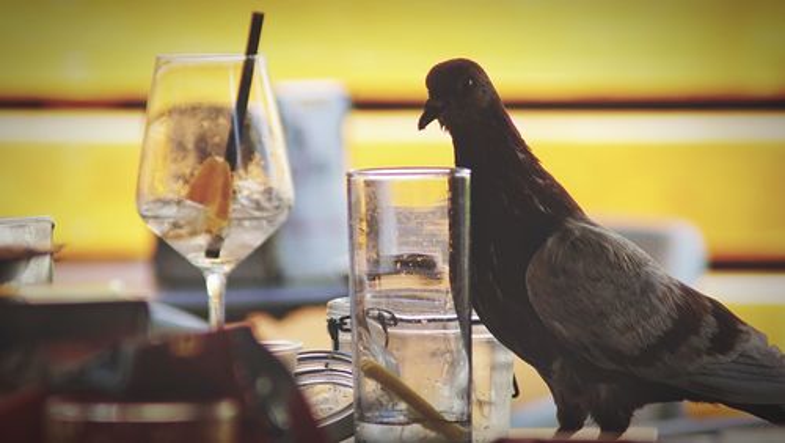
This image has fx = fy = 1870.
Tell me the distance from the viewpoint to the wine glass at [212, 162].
about 1.129 m
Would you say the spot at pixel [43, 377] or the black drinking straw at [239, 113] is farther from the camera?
the black drinking straw at [239, 113]
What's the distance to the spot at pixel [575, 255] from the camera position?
about 1.087 m
